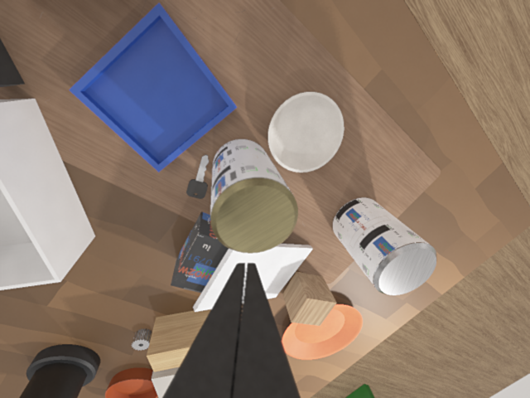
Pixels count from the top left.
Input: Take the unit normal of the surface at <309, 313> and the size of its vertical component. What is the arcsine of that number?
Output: 90 degrees.
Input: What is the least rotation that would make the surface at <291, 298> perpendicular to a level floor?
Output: 0 degrees.
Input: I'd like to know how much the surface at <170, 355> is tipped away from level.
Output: 2 degrees.
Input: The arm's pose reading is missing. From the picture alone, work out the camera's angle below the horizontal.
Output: 61 degrees.
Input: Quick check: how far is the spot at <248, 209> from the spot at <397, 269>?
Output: 18 centimeters.
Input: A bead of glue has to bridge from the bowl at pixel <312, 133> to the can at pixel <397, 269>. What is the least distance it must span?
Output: 8 centimeters.
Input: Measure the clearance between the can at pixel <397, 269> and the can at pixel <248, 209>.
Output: 12 centimeters.
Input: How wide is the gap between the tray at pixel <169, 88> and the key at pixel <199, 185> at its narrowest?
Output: 2 centimeters.
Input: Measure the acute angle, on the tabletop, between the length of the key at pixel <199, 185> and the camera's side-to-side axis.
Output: 69 degrees.
